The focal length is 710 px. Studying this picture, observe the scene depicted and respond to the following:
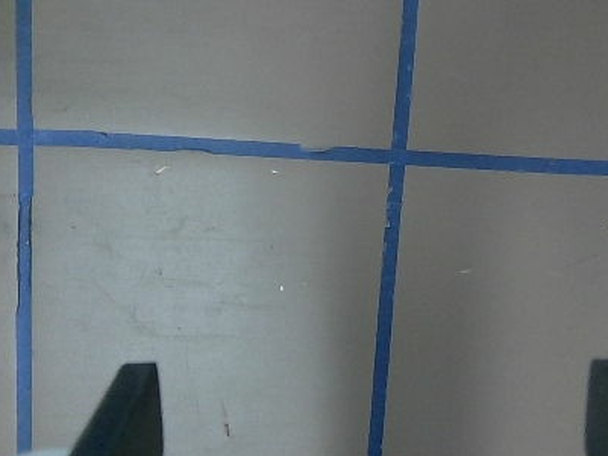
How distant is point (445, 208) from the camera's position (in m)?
0.461

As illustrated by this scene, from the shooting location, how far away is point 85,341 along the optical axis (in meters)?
0.477

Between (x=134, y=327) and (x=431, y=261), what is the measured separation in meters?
0.202

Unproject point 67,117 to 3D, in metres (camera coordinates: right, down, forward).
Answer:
(-0.149, -0.070, 0.450)

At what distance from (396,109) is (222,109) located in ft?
0.364

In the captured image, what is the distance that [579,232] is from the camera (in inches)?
18.27

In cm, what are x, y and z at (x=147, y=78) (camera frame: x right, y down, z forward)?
(-9.8, -9.5, 44.5)

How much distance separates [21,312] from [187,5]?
228mm

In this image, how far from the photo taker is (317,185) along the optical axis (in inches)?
18.03

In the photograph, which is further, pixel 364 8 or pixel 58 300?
pixel 58 300

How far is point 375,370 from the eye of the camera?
0.481 metres

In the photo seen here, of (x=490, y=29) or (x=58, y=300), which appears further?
(x=58, y=300)

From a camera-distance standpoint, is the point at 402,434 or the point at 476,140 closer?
the point at 476,140

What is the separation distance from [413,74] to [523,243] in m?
0.133

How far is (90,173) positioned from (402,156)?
201 mm

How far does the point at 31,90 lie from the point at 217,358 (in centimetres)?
21.0

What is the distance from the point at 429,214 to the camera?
46.2 centimetres

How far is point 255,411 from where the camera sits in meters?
0.487

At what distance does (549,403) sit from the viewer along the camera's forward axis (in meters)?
0.486

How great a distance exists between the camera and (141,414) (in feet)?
0.429

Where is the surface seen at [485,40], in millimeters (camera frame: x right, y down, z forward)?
(115, -119, 441)
